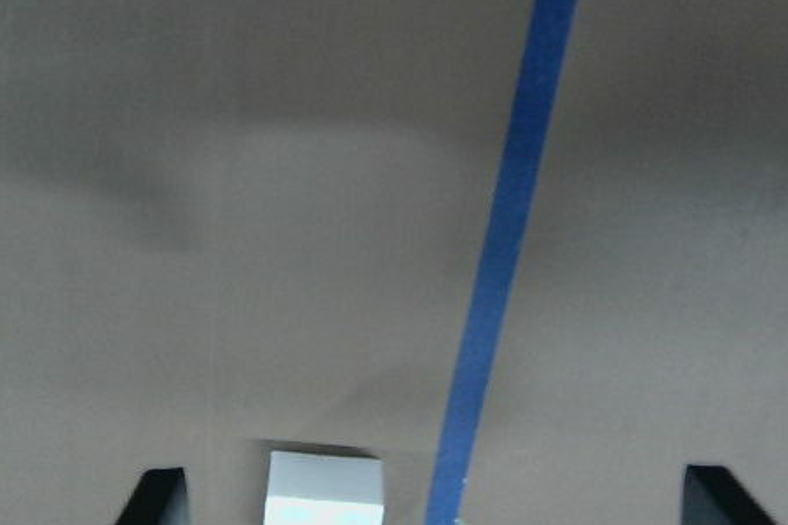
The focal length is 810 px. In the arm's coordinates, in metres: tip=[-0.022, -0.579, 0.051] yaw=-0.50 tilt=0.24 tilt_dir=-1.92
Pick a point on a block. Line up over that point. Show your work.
Block: pixel (323, 520)
Where the gripper would land: (413, 316)
Error right in the image ≈ -0.026 m
Error up in the image ≈ -0.054 m
Image right, in the arm's axes = (cos(yaw), sin(yaw)) = (cos(-0.50), sin(-0.50)) = (0.878, -0.479)
Image up, in the arm's axes = (-sin(yaw), cos(yaw)) = (0.479, 0.878)
Move = error right * image right + error up * image up = -0.026 * (0.878, -0.479) + (-0.054) * (0.479, 0.878) = (-0.049, -0.035) m
New position = tip + move = (-0.022, -0.579) + (-0.049, -0.035) = (-0.071, -0.614) m
Length of the move = sqrt((-0.049)^2 + (-0.035)^2) = 0.060 m
Lined up already (within 0.02 m)? 0.060 >= 0.02, so no
